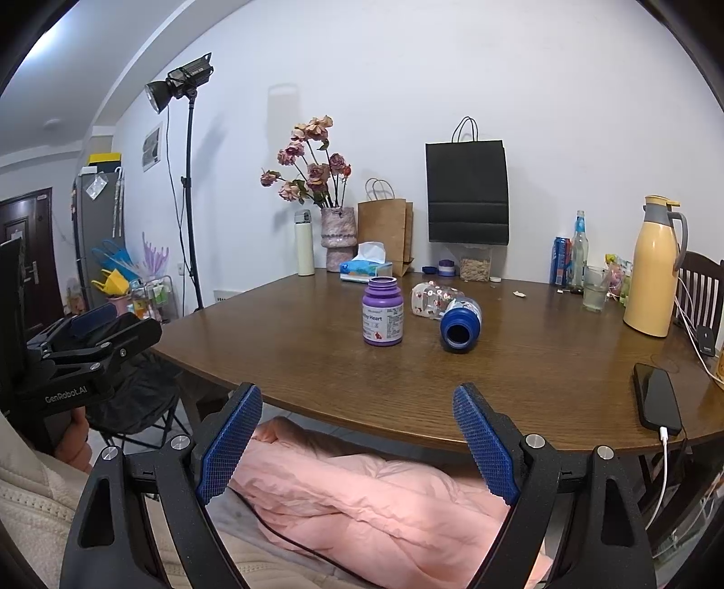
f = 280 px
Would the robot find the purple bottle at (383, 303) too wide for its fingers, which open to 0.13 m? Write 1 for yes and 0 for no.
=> 0
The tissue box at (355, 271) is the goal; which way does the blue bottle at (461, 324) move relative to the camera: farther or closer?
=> Farther
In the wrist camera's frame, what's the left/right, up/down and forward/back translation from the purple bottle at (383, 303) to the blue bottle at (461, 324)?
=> Right 0.112 m / down 0.030 m / back 0.026 m
